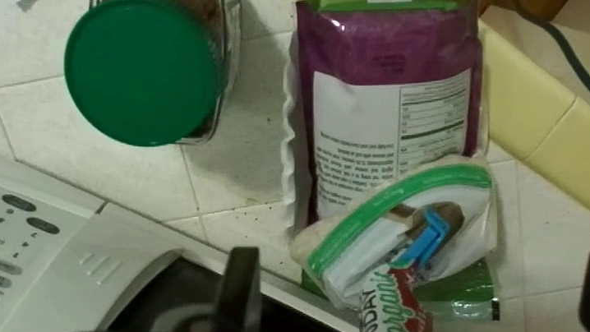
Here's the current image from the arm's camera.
camera-to-spot at pixel (122,67) distance	26.7 centimetres.
nearest pick (the purple food bag at (390,98), the green lid at (147,64))	The green lid.
deeper of the spot at pixel (231,316) and the spot at pixel (241,66)	The spot at pixel (241,66).
depth reading for the spot at pixel (348,32)	32.0 centimetres.
